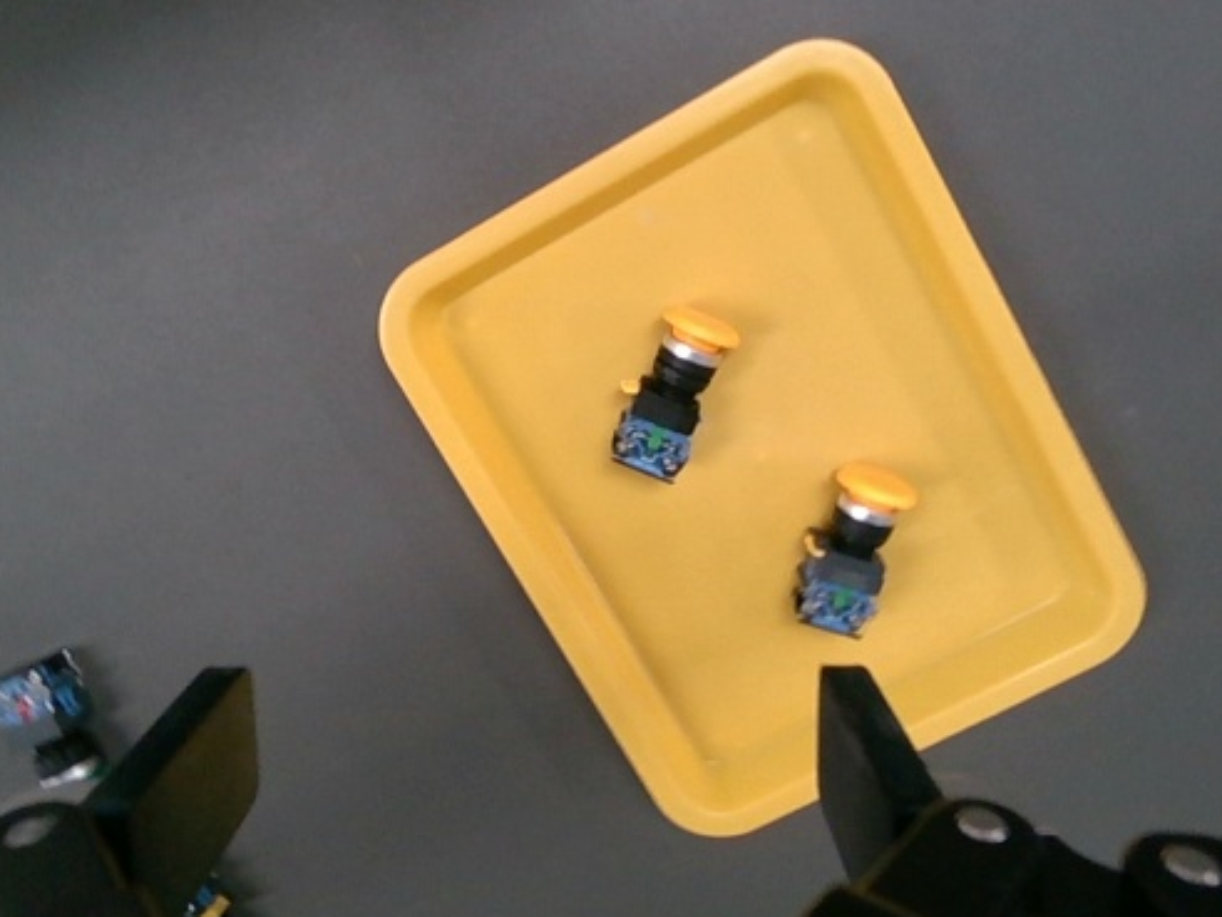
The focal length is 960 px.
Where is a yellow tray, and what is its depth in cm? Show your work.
Location: (525, 408)
Edge pixels: (604, 153), (872, 672)
Size in the image = √((872 - 604)² + (672 - 153)²) = 584 px
Real size ≈ 30.2 cm
Distance = focal length · real size / size in the image = 960 · 30.2 / 584 = 49.6 cm
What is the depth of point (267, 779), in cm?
53.7
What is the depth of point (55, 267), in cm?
49.3
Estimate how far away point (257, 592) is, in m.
0.518
